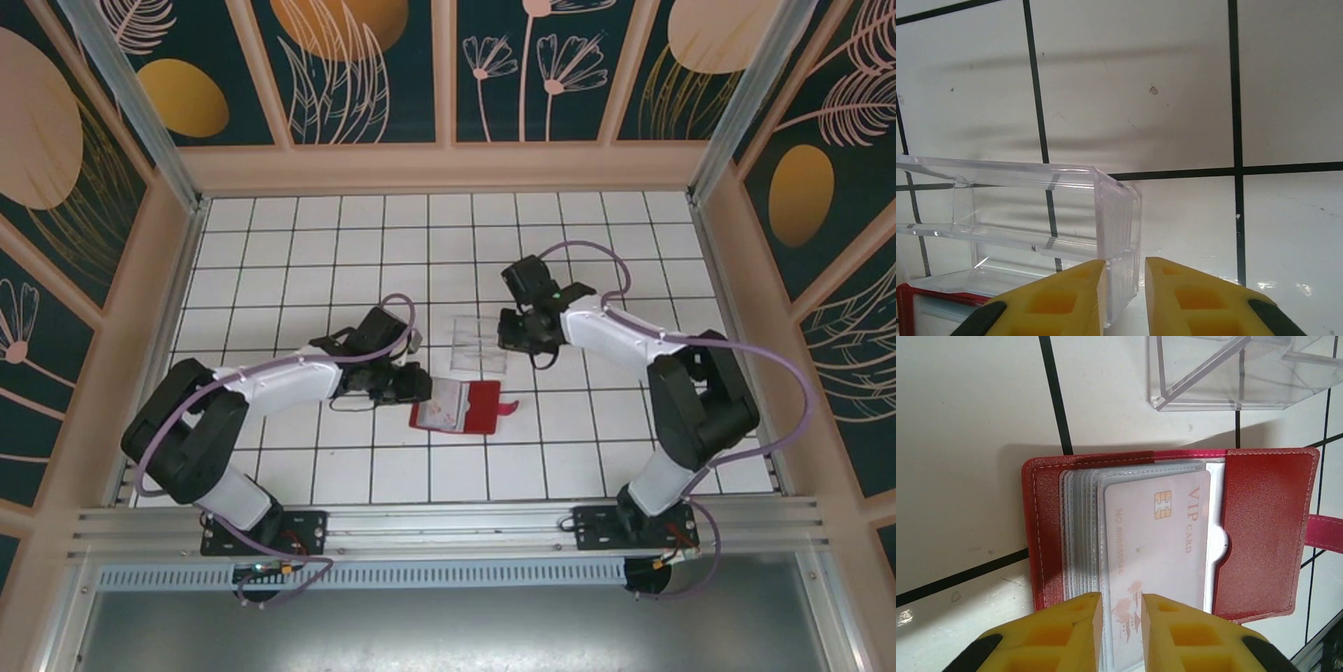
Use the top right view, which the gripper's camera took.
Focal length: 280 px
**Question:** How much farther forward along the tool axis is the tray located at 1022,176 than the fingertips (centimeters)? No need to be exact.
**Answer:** 7

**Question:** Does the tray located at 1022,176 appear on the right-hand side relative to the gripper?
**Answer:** no

